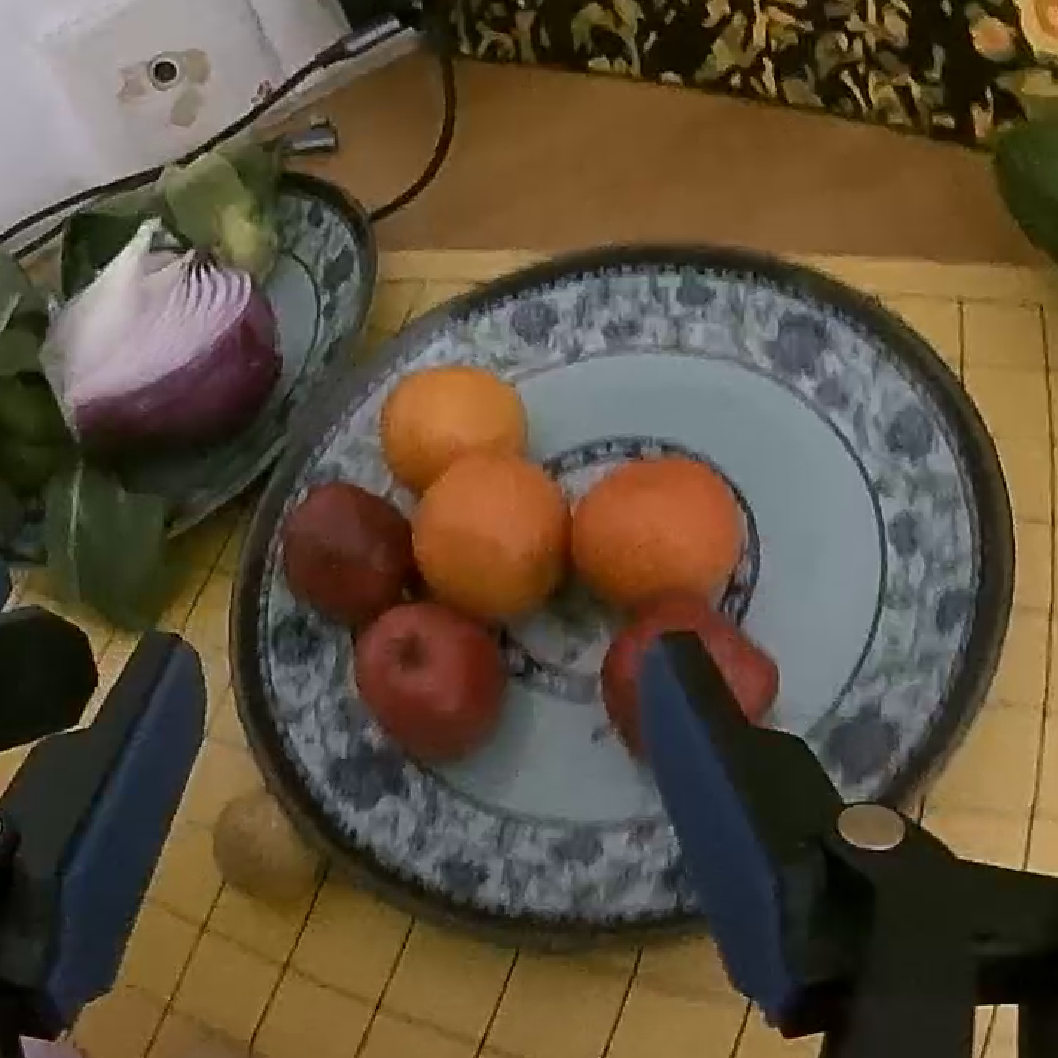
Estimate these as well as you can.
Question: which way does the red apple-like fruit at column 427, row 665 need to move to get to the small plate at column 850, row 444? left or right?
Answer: right

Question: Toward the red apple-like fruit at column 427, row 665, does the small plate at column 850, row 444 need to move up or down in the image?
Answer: down

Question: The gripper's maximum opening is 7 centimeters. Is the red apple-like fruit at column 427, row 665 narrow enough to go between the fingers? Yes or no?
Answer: Yes

